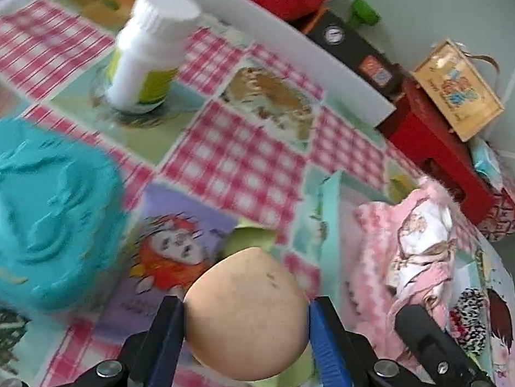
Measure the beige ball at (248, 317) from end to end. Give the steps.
Physical size ≈ 4.6 cm
Endpoints: (197, 359), (295, 281)
Size in the image = √((295 - 197)² + (359 - 281)²) = 125 px
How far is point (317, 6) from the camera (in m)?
0.46
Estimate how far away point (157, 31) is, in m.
0.21
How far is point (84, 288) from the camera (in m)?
0.12
